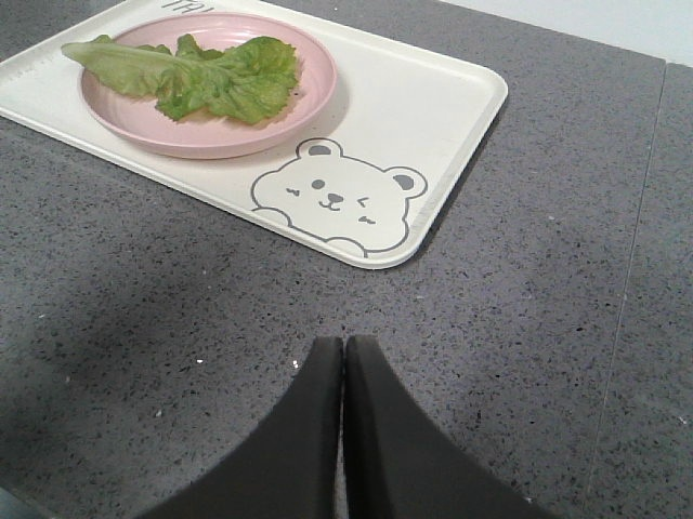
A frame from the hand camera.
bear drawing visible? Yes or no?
yes
